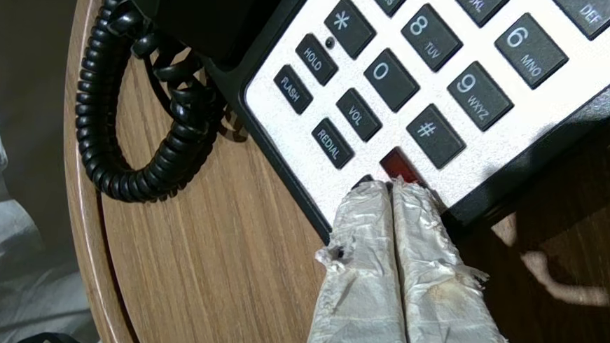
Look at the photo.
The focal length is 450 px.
Question: please estimate depth for the keypad at (427, 33)
(A) 11.6 centimetres
(B) 8.0 centimetres
Answer: (A) 11.6 centimetres

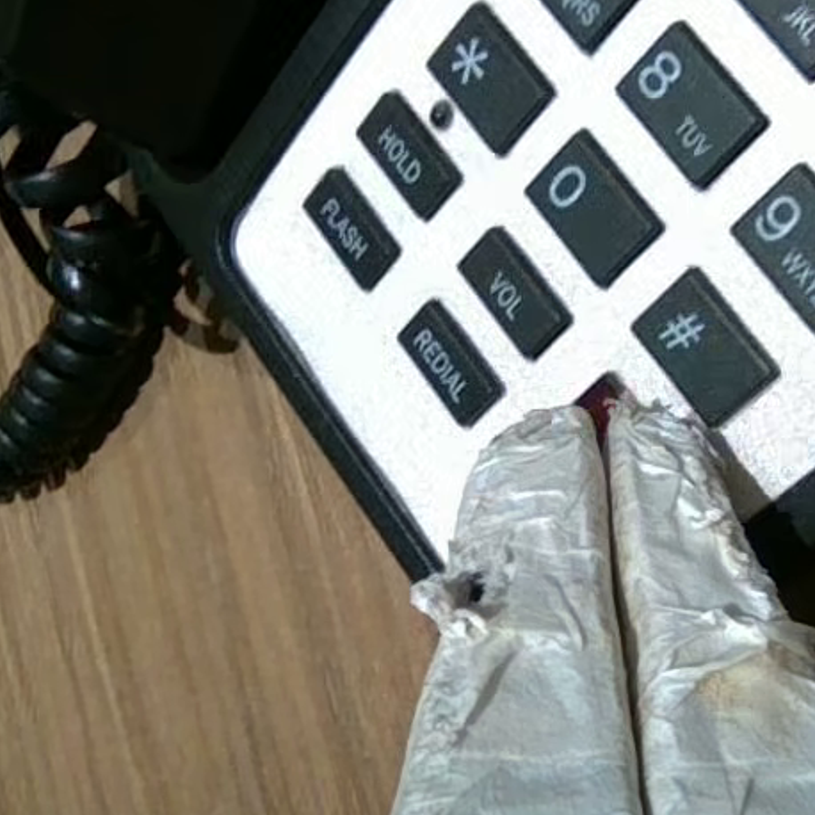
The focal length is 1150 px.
Question: please estimate depth for the hash key at (687, 328)
(A) 12.4 centimetres
(B) 6.0 centimetres
Answer: (A) 12.4 centimetres

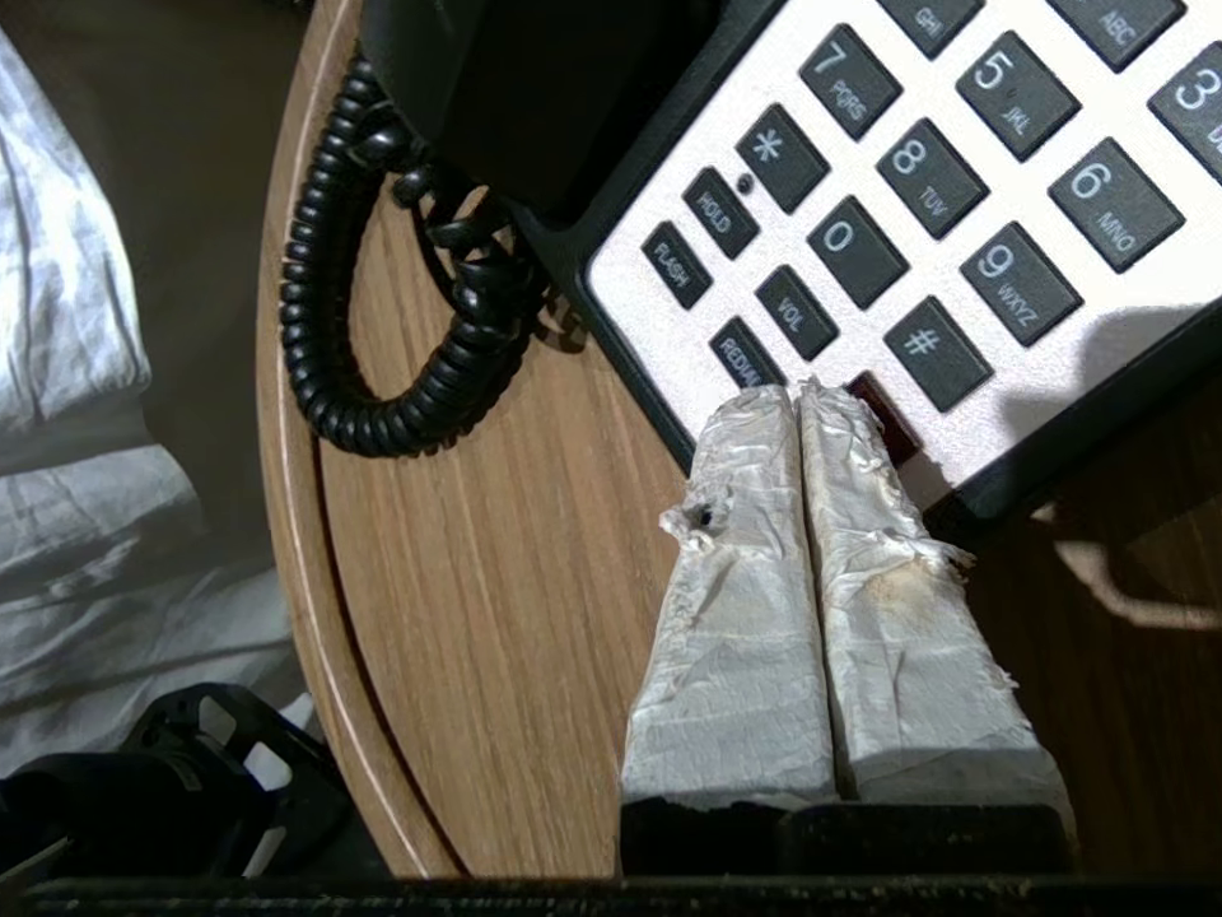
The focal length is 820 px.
Question: please estimate depth for the keypad at (931, 180)
(A) 7.6 centimetres
(B) 11.8 centimetres
Answer: (B) 11.8 centimetres

